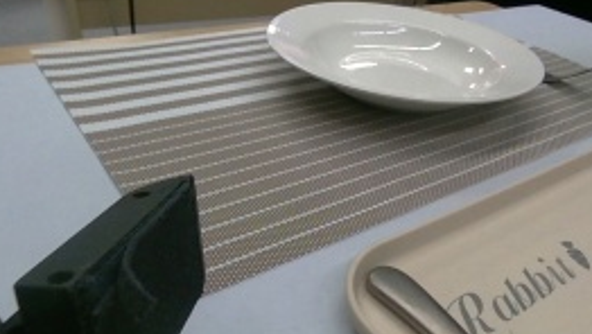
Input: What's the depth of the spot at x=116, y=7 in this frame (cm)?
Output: It's roughly 150.3 centimeters from the lens.
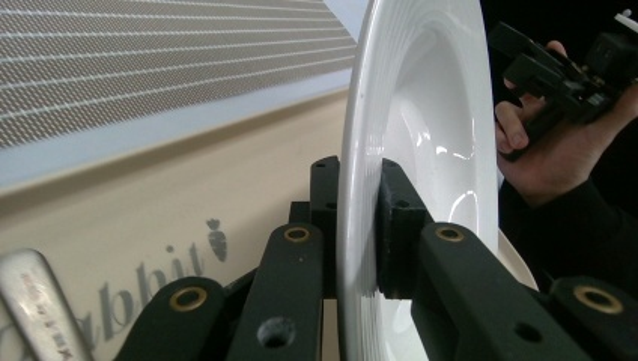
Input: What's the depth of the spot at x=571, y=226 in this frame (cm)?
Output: It's roughly 35.1 centimeters from the lens.
